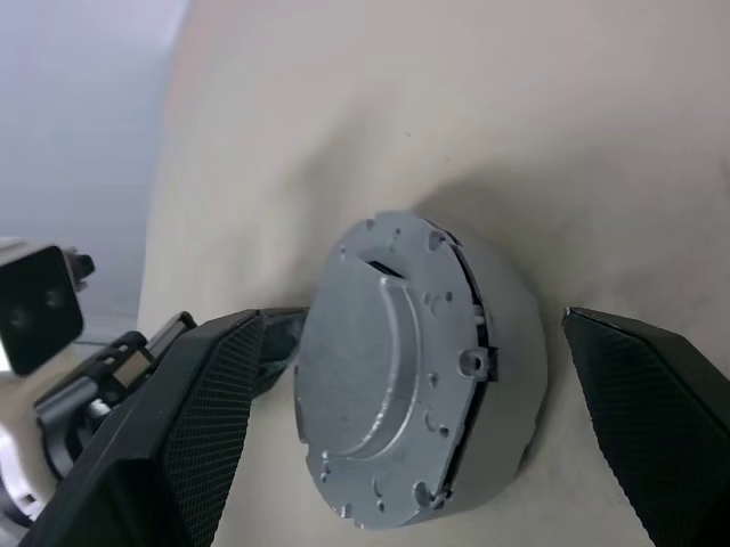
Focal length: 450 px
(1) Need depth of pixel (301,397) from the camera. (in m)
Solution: I'd say 0.149 meters.
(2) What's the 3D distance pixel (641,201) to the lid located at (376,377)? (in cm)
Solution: About 7.8 centimeters, straight-line.
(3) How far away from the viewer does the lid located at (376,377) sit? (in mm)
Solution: The depth is 116 millimeters.
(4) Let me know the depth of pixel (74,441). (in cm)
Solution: Maybe 17.1 centimeters.
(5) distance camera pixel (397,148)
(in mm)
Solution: Approximately 188 millimeters.
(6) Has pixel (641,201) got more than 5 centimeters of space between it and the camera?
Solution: Yes
